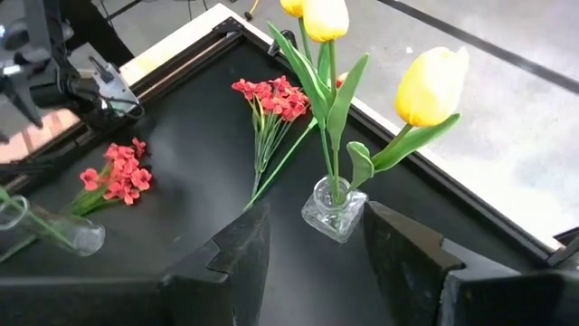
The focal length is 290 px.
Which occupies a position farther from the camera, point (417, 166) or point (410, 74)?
point (417, 166)

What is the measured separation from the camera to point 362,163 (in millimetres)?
232

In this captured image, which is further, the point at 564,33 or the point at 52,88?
the point at 564,33

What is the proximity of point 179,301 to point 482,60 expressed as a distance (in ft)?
6.578

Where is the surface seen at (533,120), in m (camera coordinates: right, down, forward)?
(1.149, -0.207, 1.403)

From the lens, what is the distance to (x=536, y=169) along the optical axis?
4.237 ft

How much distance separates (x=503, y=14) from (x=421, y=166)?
1.912m

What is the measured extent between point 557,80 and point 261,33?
64.52 inches

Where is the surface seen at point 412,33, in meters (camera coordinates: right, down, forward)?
(0.726, -0.809, 1.817)

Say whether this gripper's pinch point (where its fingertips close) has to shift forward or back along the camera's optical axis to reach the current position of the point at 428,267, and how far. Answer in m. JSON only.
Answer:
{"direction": "back", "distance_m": 0.044}

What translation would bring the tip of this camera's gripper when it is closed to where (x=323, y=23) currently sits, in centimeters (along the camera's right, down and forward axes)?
(1.0, -12.5, 11.2)

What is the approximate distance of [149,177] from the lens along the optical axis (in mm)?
549

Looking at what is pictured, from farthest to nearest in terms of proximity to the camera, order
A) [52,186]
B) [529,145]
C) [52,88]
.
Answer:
[529,145], [52,186], [52,88]

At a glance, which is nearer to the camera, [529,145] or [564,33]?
[529,145]

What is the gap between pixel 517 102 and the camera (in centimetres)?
146.2

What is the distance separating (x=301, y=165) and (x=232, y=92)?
9.43 inches

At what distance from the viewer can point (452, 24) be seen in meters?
1.797

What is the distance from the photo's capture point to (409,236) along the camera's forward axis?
0.247ft

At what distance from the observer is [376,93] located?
163.9 cm

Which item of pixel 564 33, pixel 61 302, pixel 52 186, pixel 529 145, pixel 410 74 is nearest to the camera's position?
pixel 61 302

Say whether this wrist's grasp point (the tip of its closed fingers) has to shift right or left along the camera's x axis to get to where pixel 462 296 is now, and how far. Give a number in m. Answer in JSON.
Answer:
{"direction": "right", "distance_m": 0.021}

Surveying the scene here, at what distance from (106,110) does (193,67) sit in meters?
0.206

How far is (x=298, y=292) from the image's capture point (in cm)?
41.8

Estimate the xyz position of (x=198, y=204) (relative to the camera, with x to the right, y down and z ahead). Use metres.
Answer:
(-0.170, 0.071, 0.514)

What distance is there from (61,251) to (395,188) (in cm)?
58.8

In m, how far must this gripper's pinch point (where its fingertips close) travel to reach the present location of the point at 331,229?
0.264

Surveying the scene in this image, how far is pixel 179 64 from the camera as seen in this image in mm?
692
